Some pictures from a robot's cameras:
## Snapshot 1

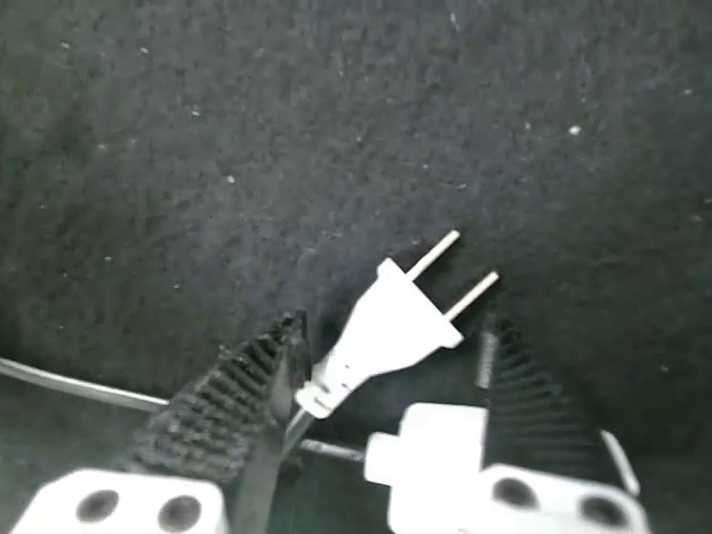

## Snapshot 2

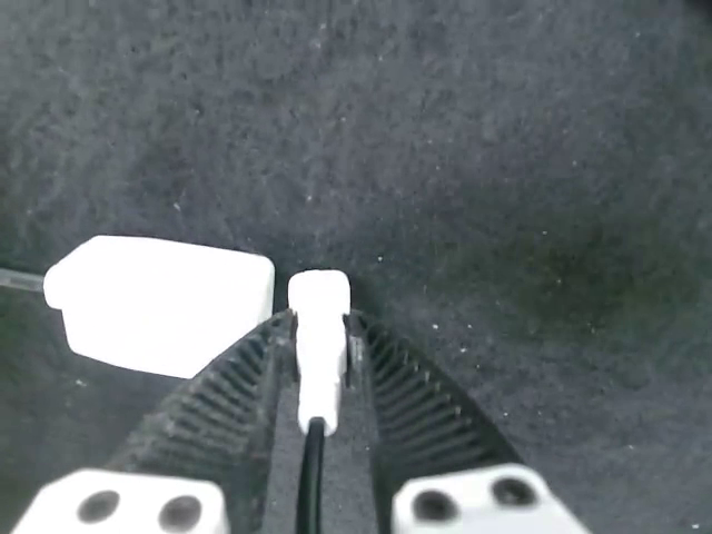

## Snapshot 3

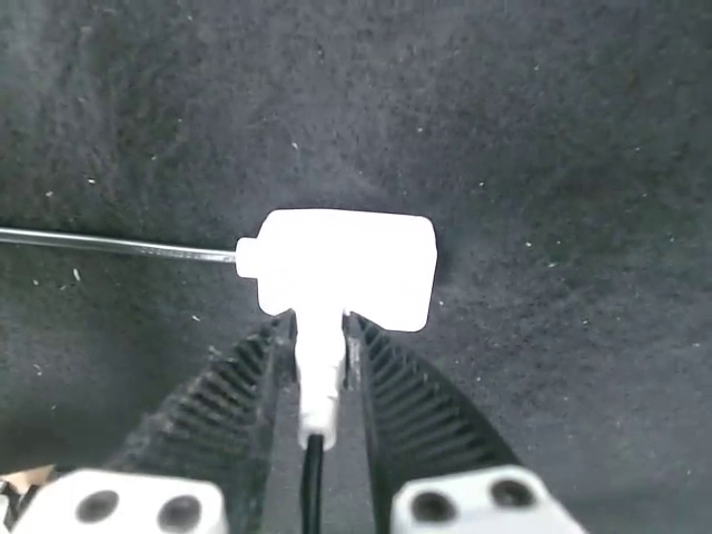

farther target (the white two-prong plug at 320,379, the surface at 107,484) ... the white two-prong plug at 320,379
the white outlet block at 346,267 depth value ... 137 millimetres
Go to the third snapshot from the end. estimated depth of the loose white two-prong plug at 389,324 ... 113 millimetres
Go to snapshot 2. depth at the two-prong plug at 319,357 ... 117 millimetres
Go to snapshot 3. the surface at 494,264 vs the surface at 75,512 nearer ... the surface at 75,512
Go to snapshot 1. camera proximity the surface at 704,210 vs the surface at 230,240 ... the surface at 704,210
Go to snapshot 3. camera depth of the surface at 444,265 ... 154 millimetres
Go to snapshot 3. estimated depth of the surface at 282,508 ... 228 millimetres
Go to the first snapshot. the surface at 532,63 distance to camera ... 103 millimetres
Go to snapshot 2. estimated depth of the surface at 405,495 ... 74 millimetres
